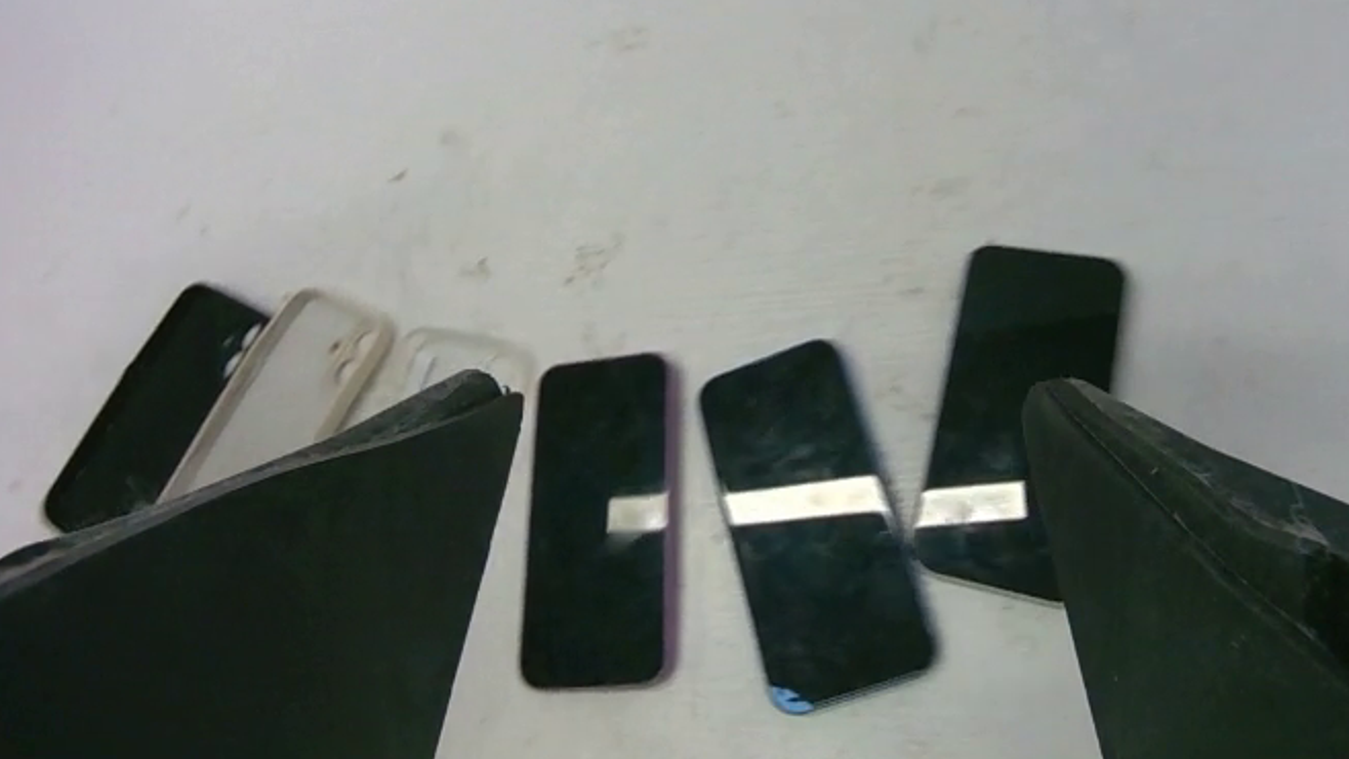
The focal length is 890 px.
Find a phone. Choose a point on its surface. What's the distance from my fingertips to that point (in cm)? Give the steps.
Where the fingertips would meet: at (764, 387), depth ~ 14.9 cm
Phone: at (823, 556), depth ~ 37.0 cm
Ahead = object depth - fingertip depth = 37.0 - 14.9 = 22.1 cm
Right of the fingertips ~ 2.0 cm
Down from the fingertips ~ 9.8 cm
Distance = sqrt(ahead**2 + right**2 + down**2) = sqrt(22.1**2 + 2.0**2 + 9.8**2) = 24.3 cm
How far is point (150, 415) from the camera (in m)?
0.501
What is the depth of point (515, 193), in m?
0.500
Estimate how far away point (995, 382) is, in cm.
38.0
